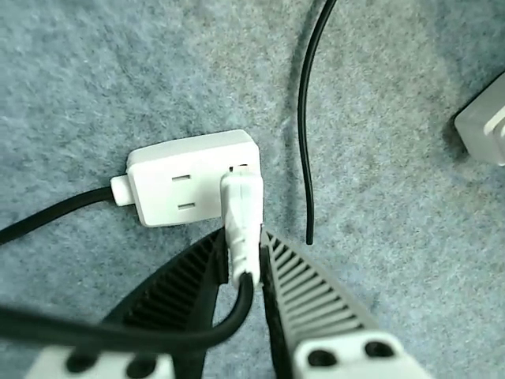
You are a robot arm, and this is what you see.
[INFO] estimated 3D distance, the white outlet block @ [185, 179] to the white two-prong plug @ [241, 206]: 3 cm
